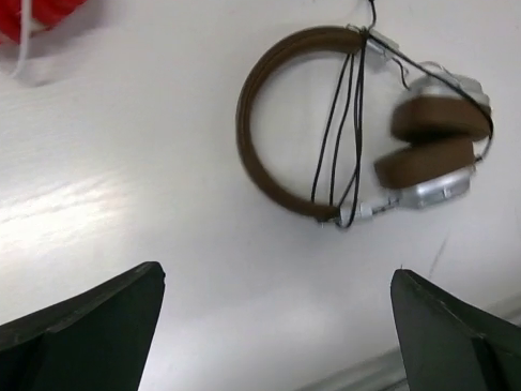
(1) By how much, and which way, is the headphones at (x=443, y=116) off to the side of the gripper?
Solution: Right 4.7 inches
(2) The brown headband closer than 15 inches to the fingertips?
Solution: Yes
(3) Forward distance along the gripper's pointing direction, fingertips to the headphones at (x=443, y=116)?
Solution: ~7.4 inches
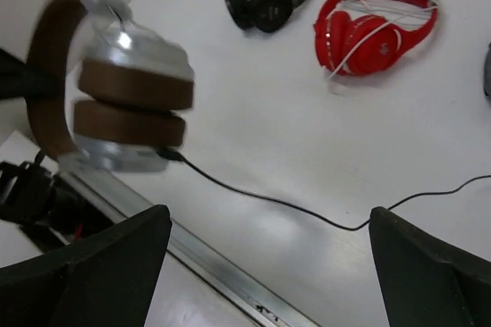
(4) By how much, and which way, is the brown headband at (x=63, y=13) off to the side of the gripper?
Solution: Left 7.5 inches
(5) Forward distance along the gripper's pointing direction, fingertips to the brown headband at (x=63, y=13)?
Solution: ~8.8 inches
